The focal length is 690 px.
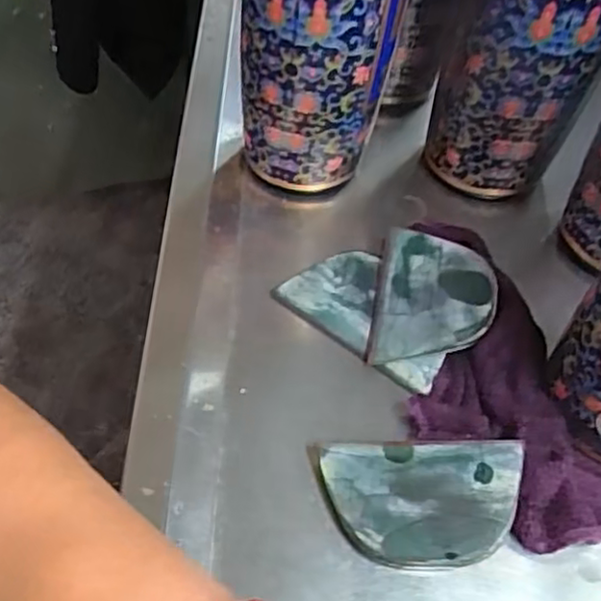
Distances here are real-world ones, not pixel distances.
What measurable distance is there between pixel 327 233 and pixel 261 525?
20.9 cm

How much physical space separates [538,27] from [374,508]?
24.6cm

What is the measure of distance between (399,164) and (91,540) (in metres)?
0.34

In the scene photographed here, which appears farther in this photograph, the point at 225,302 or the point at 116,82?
the point at 116,82

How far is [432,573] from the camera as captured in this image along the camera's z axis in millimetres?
297

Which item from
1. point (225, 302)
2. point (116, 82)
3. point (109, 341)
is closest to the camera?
point (225, 302)

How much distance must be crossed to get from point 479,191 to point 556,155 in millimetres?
46

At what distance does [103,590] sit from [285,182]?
28.8 cm

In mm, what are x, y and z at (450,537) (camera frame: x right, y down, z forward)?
(63, 102, 298)

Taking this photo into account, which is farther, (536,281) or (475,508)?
(536,281)

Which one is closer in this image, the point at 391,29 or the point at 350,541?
the point at 350,541

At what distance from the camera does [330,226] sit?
454 millimetres

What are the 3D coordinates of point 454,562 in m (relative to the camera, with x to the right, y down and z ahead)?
(0.065, 0.112, 0.295)

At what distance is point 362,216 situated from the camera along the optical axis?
1.494 feet

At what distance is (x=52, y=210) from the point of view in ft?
4.04

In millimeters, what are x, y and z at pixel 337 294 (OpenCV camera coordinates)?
(19, -2, 382)

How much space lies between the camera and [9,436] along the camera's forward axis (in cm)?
24.3

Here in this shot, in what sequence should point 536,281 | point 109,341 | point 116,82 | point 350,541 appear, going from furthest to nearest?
point 116,82 → point 109,341 → point 536,281 → point 350,541

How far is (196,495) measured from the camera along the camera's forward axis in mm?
307

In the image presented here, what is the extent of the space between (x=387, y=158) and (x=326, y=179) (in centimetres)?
7.8

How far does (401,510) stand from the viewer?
0.30m

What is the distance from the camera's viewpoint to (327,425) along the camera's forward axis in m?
0.34

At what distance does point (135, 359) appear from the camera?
105.1cm
